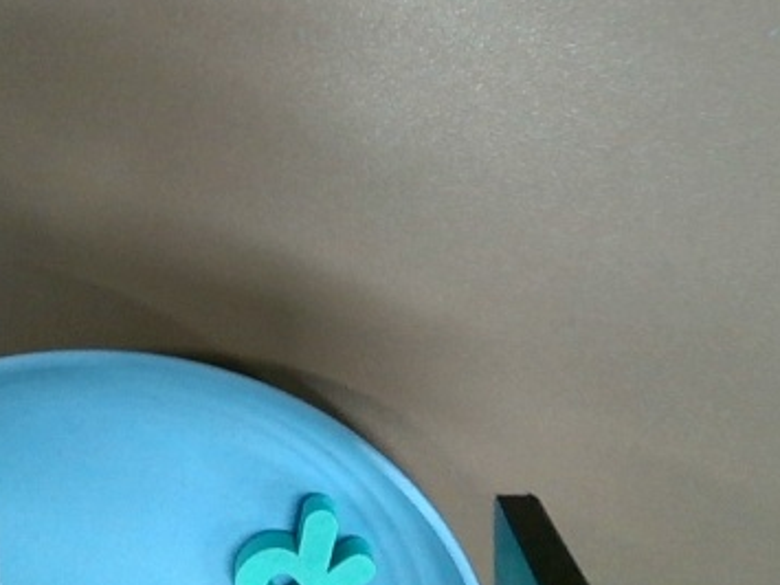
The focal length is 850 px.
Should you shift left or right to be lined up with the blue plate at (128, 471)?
Left
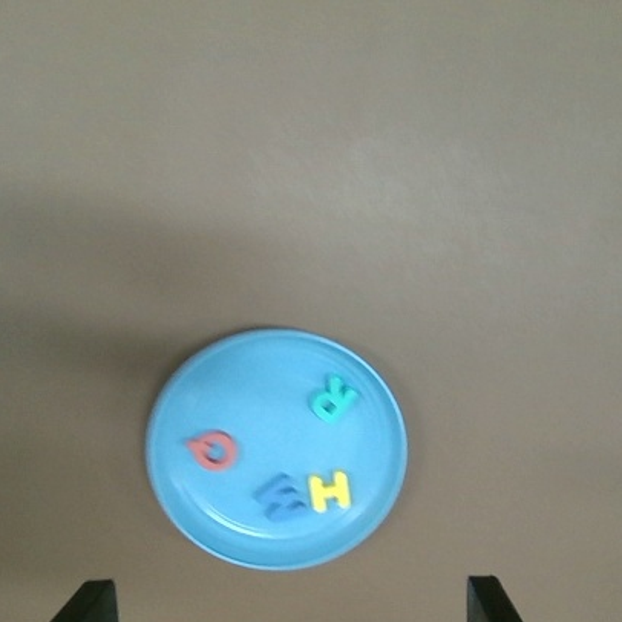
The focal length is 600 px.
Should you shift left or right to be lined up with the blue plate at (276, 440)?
Left
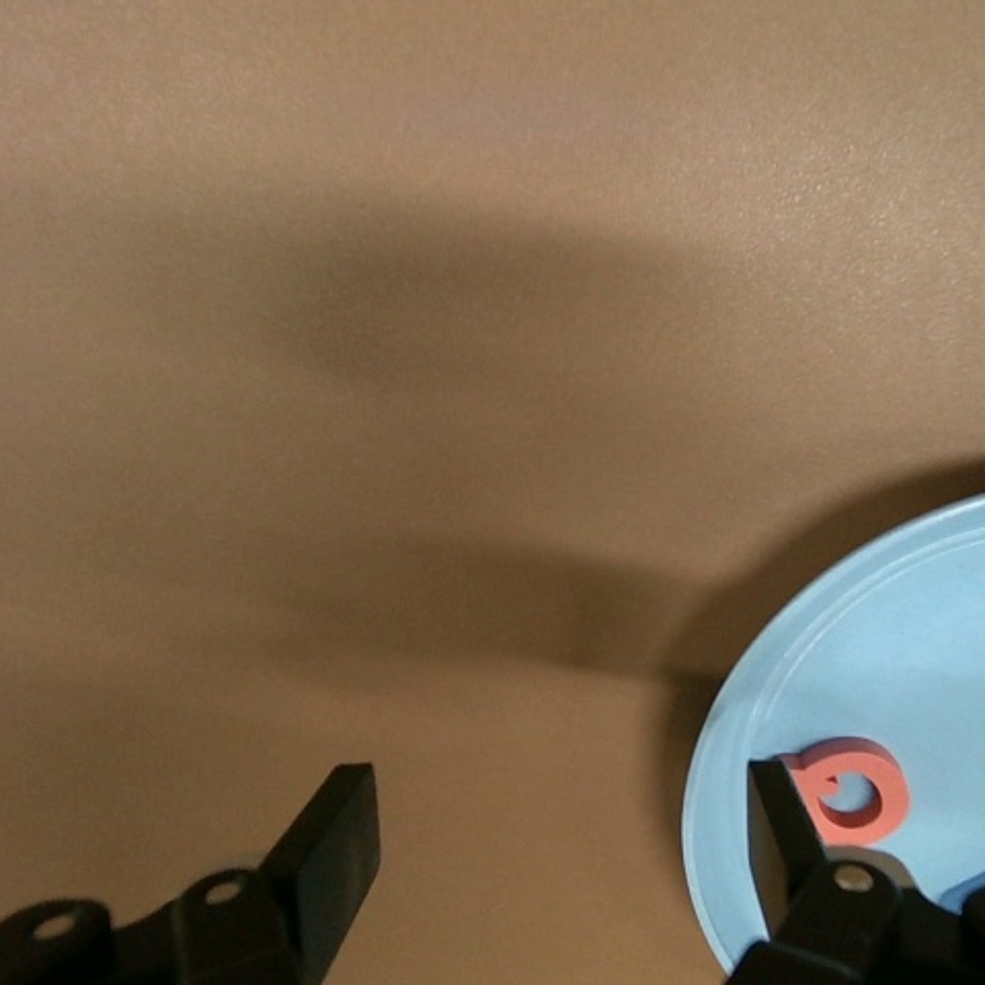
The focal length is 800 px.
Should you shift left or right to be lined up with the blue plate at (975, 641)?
Right
